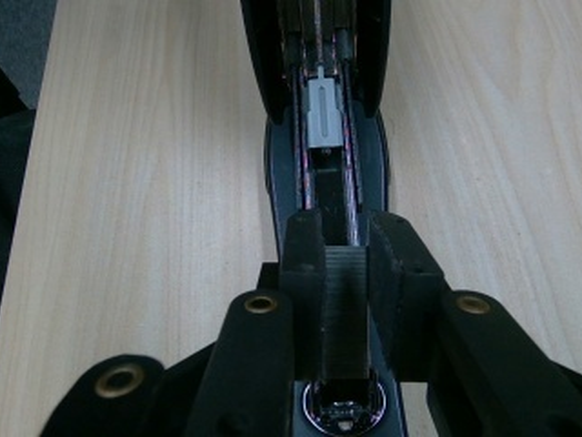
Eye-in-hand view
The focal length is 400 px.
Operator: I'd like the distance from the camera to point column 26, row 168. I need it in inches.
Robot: 7.8 in
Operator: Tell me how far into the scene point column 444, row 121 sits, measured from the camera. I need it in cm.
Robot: 18.2 cm
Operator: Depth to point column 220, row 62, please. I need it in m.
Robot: 0.209 m
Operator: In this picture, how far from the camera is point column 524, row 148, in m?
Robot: 0.173 m
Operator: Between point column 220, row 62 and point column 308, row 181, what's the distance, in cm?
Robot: 10.8 cm
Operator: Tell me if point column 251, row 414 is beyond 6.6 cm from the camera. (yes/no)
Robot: no
